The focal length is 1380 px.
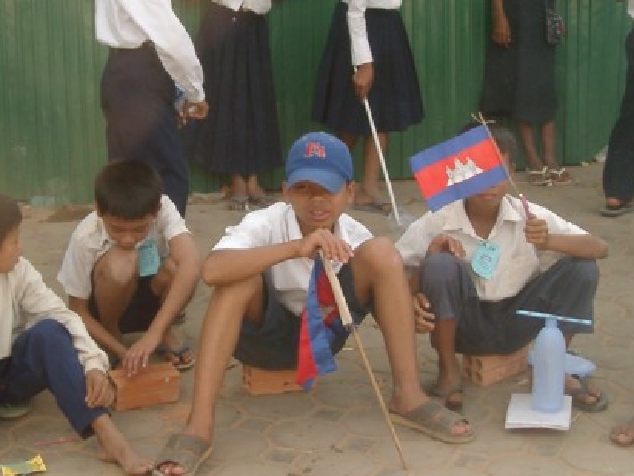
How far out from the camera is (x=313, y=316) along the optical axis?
434 cm

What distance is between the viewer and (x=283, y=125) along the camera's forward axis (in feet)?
25.6

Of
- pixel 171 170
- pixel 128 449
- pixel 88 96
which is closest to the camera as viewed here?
pixel 128 449

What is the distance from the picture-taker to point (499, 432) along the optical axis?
4.52 metres

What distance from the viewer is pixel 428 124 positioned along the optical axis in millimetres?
8173

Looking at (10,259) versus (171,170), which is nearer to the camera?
(10,259)

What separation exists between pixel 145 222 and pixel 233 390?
2.40 feet

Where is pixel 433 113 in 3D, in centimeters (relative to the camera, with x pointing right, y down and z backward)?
(68, -74, -816)

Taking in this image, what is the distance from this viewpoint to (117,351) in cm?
464

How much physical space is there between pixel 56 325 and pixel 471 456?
1.35m

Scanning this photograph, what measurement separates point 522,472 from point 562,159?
4.70 m

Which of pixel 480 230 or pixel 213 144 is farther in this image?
pixel 213 144

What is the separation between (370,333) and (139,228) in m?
1.34

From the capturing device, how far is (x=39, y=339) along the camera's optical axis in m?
4.20

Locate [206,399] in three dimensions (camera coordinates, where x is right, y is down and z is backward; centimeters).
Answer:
(-34, 49, -421)

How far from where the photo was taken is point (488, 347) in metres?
4.82

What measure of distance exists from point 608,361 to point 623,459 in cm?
92

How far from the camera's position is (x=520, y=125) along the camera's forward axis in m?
8.24

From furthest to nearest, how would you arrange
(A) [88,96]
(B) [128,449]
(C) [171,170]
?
1. (A) [88,96]
2. (C) [171,170]
3. (B) [128,449]

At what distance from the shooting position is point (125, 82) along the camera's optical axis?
527cm

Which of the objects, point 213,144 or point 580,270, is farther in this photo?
point 213,144

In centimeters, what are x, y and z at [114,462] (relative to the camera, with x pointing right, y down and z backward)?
(-62, 69, -421)

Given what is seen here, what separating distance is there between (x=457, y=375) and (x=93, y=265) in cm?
130
